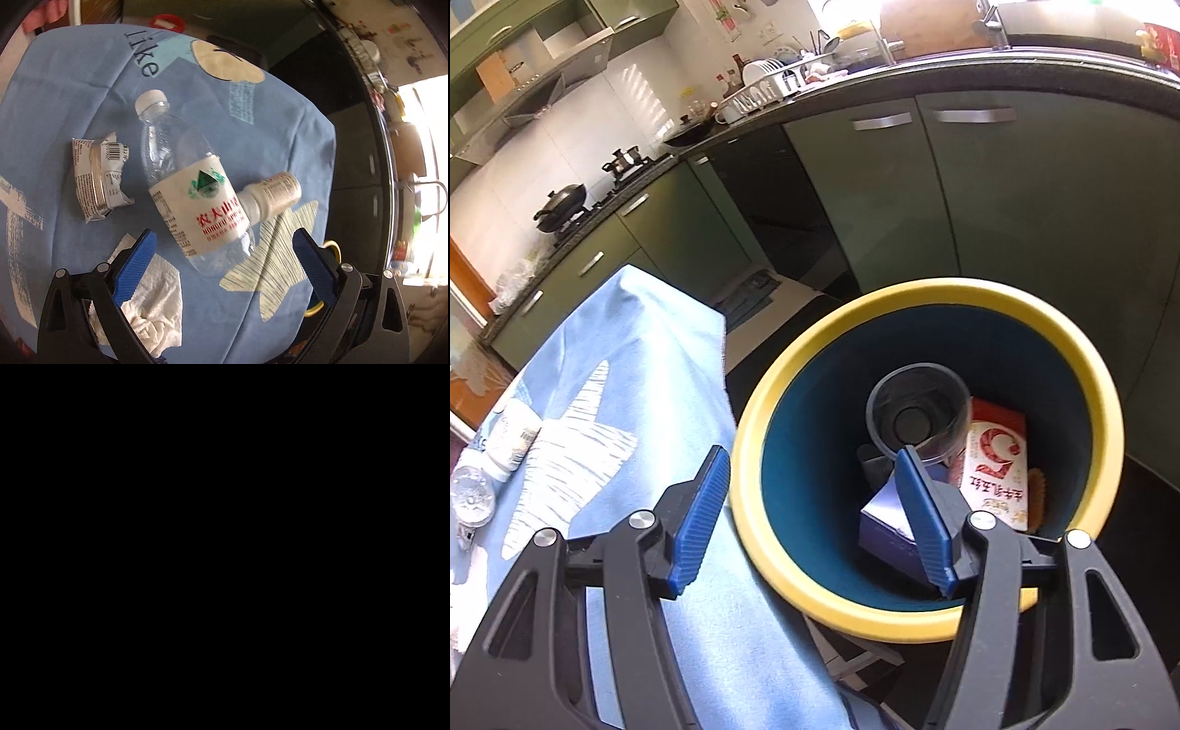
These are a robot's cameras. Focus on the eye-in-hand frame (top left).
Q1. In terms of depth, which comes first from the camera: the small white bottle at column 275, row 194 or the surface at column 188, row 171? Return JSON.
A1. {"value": "surface at column 188, row 171"}

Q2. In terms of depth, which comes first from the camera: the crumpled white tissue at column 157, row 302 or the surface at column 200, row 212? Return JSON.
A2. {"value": "surface at column 200, row 212"}

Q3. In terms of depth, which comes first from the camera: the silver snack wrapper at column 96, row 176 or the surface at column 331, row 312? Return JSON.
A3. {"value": "surface at column 331, row 312"}

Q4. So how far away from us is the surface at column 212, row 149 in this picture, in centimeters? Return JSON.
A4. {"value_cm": 19.6}

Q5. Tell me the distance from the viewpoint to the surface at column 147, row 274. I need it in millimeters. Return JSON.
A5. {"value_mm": 149}

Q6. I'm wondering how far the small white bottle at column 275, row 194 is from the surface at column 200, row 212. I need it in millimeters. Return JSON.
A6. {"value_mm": 92}

